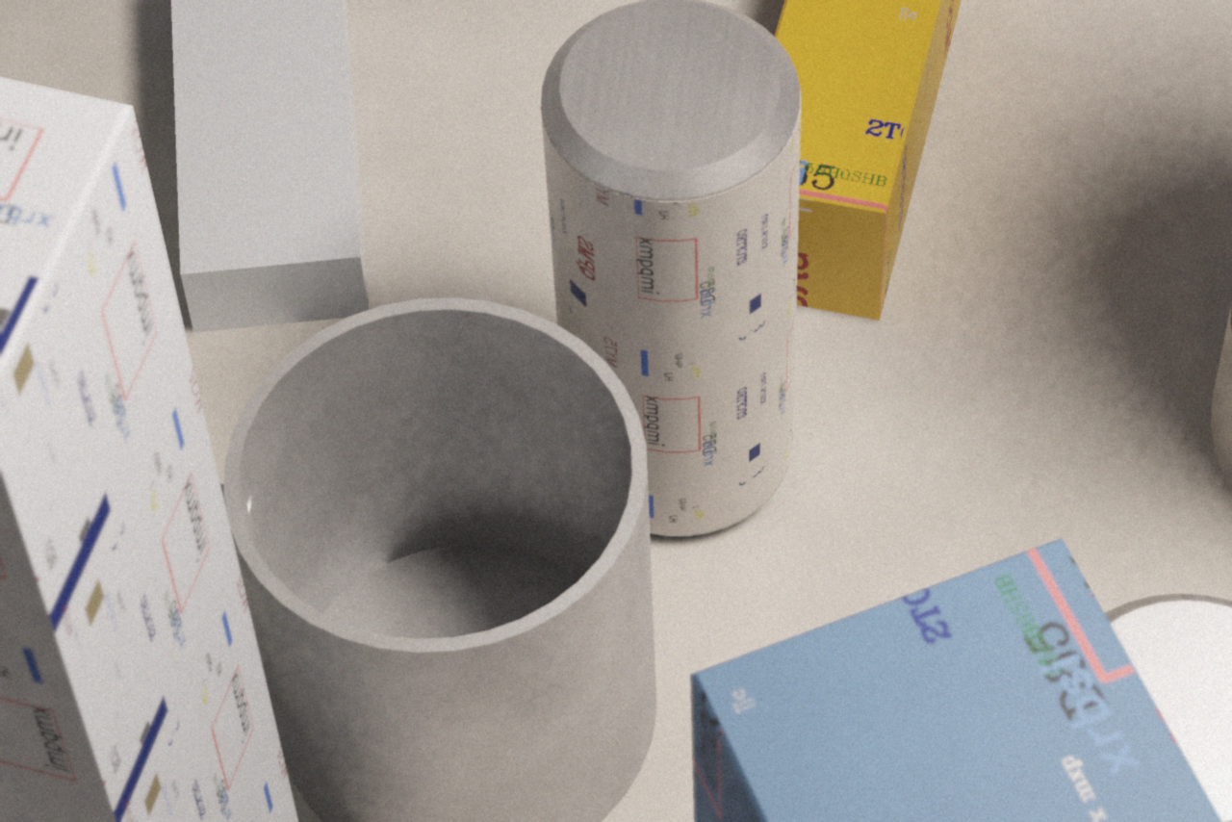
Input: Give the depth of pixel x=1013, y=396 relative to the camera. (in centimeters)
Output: 80.5 cm
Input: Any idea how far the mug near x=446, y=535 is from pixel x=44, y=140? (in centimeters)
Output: 29.8 cm
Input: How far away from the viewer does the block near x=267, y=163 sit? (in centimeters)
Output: 82.1 cm
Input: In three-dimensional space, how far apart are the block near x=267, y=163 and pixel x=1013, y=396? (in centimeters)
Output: 18.8 cm
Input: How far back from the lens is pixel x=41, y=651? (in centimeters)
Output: 52.0 cm
